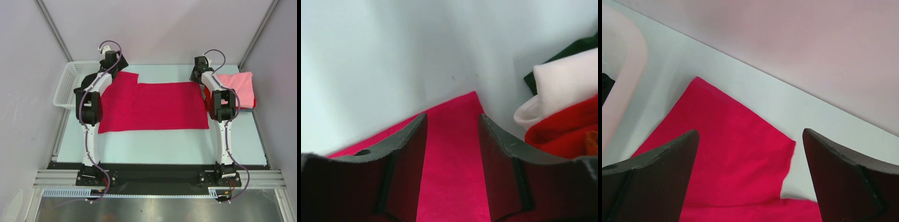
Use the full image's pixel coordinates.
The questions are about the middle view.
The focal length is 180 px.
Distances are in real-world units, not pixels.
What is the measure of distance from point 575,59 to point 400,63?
131 millimetres

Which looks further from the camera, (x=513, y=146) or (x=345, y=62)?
(x=345, y=62)

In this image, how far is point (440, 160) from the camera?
171 mm

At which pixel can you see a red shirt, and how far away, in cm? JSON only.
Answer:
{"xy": [560, 129], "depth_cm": 10.9}

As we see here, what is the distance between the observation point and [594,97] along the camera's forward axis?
100 millimetres

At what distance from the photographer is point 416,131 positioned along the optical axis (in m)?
0.110

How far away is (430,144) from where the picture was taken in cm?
16.7

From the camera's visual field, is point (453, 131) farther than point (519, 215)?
Yes

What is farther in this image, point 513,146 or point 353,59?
point 353,59

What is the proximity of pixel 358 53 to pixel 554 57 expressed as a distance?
16.6 centimetres

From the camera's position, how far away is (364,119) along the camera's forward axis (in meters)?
0.169

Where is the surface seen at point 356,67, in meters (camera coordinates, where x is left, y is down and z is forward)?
(0.089, -0.040, 0.162)

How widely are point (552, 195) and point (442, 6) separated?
0.148m

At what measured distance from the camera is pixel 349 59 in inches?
6.36

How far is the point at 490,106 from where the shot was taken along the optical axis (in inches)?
5.80

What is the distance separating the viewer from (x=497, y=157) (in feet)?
0.284

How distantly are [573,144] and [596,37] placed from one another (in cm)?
7.8

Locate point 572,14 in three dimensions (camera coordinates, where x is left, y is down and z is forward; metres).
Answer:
(-0.089, -0.072, 0.129)
